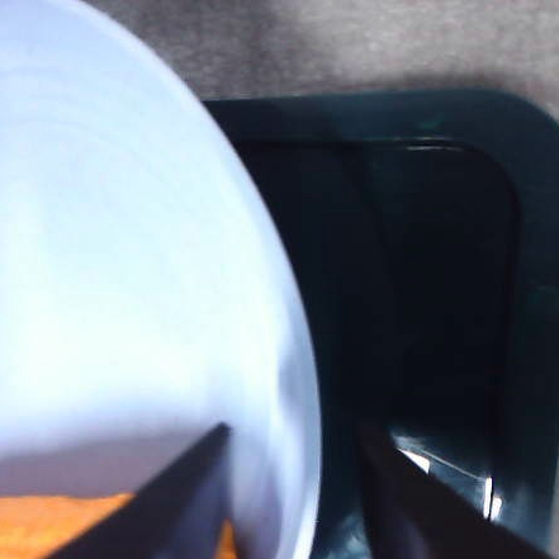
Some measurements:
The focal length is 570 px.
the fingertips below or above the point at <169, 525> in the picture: above
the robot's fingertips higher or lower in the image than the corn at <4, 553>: higher
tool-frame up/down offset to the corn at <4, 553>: down: 3cm
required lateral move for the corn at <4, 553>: left
